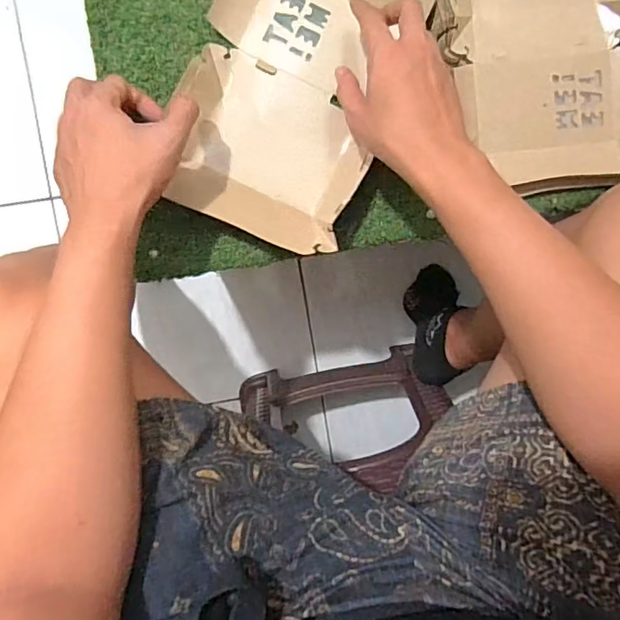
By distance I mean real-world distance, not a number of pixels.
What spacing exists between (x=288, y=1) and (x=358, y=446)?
0.748 meters

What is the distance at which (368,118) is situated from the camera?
1.341 feet

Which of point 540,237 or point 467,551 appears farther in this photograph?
point 467,551

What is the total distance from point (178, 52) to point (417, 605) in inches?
20.22

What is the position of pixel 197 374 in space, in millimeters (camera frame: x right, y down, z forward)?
(-207, 117, 1019)

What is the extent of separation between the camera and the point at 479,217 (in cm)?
36.8

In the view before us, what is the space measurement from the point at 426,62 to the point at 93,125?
0.861ft

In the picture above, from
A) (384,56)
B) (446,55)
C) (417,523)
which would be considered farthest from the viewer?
(446,55)

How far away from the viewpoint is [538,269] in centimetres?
34.8

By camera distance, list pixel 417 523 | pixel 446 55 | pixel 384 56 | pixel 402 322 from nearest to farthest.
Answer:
pixel 384 56 < pixel 417 523 < pixel 446 55 < pixel 402 322

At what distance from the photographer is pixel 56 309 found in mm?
381

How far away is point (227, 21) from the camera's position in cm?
49.6

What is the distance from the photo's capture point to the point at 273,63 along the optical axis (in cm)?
50.8

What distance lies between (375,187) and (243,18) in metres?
0.210

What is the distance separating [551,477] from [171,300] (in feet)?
2.486

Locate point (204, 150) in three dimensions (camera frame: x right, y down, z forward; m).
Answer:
(-0.100, -0.153, 0.500)

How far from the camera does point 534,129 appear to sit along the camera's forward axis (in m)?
0.510

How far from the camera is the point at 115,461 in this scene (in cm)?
36.3

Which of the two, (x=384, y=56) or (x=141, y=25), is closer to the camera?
(x=384, y=56)

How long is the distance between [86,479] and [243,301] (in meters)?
0.628

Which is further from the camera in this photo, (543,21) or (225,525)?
(543,21)

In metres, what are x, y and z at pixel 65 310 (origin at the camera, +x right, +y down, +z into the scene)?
(-0.167, -0.001, 0.377)

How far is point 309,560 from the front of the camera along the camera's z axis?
42.8cm
